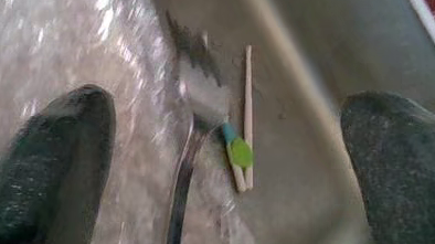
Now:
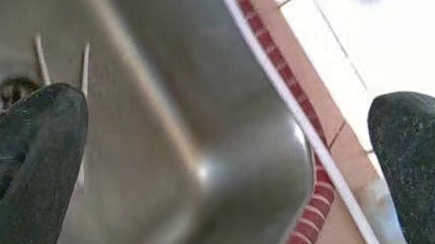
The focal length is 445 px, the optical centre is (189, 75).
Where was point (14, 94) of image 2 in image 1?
hidden
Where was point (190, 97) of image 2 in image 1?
hidden
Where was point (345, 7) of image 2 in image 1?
out of view
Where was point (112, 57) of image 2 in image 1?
[272, 58]
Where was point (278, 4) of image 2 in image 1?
out of view
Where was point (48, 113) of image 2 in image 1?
on the gripper
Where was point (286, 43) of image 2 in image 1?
out of view
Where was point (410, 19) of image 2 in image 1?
out of view
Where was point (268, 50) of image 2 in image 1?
out of view
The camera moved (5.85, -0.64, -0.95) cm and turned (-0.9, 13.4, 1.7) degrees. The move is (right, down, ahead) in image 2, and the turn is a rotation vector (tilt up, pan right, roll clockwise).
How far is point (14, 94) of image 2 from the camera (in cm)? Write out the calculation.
Same point in image 1: hidden, so can't triangulate
Depth ≈ 38.8 cm
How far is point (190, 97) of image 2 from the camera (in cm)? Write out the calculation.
Same point in image 1: hidden, so can't triangulate
Depth ≈ 46.4 cm
